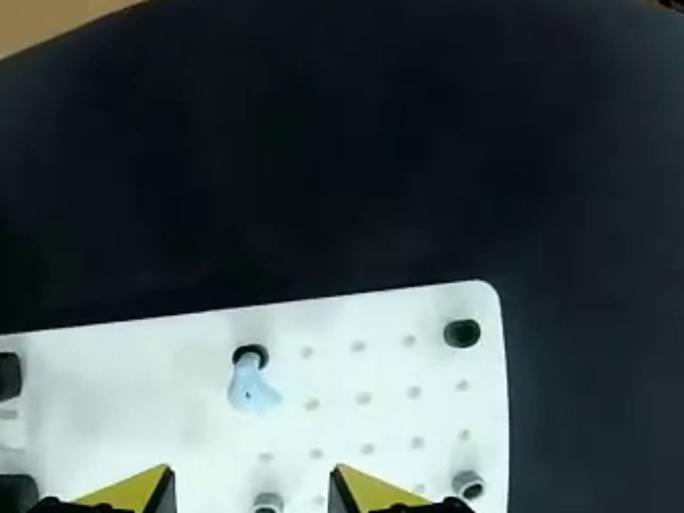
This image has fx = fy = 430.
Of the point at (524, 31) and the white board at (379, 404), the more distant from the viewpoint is the point at (524, 31).
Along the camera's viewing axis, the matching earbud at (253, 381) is 139 millimetres out.
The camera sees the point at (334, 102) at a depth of 187 millimetres.
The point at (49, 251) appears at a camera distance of 172 millimetres.
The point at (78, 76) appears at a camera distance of 192 millimetres.
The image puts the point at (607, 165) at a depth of 186 millimetres.
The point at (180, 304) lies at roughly 168 millimetres from the camera.
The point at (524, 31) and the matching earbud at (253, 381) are 224 millimetres apart.
